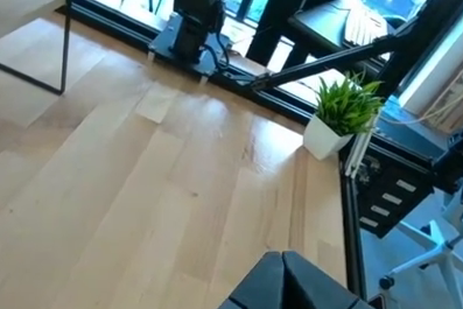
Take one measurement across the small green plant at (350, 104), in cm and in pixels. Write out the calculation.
Actual size ≈ 10.7 cm
Edges: (318, 109), (381, 100)
Apparent size = sqrt((381 - 318)^2 + (109 - 100)^2) = 64 px
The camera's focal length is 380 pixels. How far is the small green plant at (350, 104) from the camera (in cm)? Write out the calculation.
Distance = focal length * actual size / apparent size = 380 * 10.7 / 64 = 63.5 cm
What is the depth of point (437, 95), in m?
3.480
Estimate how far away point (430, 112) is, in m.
3.582
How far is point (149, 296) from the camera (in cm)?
39.9
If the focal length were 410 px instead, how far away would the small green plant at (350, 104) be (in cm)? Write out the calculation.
Distance = focal length * actual size / apparent size = 410 * 10.7 / 64 = 68.5 cm
